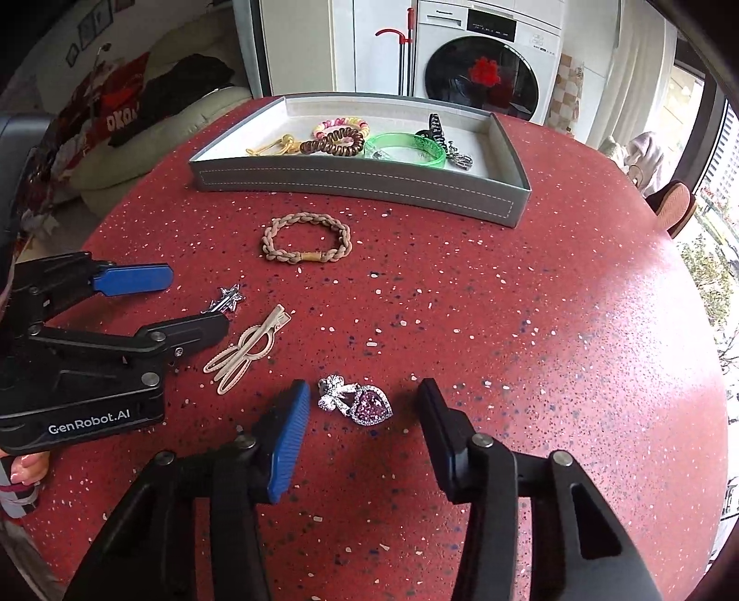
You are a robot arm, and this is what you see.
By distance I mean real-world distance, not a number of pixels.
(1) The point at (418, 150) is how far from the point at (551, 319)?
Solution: approx. 0.201 meters
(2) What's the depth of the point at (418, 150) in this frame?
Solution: approx. 0.244 meters
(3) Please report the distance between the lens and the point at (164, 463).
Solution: approx. 0.061 meters
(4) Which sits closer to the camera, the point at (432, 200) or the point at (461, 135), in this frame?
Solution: the point at (432, 200)
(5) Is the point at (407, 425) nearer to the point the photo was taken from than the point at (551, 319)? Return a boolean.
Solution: true
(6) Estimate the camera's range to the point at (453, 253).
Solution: approx. 0.174 meters
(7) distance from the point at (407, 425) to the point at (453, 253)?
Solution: approx. 0.112 meters
